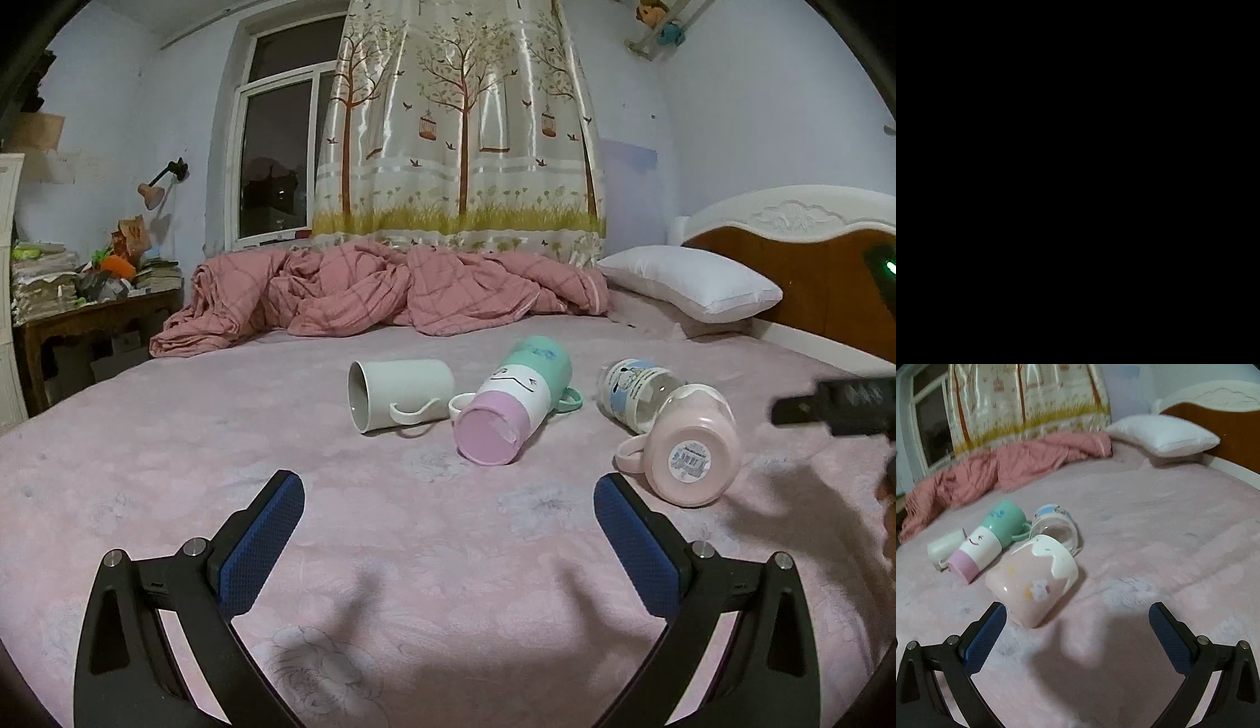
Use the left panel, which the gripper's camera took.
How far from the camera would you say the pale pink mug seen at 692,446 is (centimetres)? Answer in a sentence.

In camera coordinates, the pale pink mug seen at 692,446 has a depth of 20.1 centimetres.

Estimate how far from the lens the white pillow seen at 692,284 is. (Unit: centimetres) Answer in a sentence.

The distance between the lens and the white pillow seen at 692,284 is 74.2 centimetres.

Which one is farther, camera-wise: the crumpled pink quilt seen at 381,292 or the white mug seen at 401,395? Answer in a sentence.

As for the crumpled pink quilt seen at 381,292 and the white mug seen at 401,395, the farther away is the crumpled pink quilt.

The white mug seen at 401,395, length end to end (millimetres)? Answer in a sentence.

The object referred to as the white mug seen at 401,395 is roughly 130 millimetres long.

